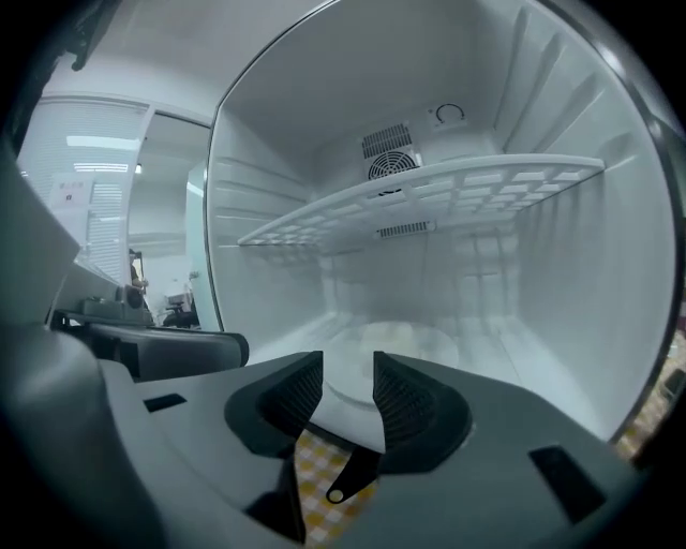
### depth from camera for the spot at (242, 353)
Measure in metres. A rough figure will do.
0.09 m.

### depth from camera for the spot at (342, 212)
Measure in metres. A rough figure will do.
0.14 m.

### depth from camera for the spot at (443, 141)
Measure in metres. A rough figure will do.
0.19 m.

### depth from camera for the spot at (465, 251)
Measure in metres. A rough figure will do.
0.21 m.

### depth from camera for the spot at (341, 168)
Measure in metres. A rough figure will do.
0.29 m.

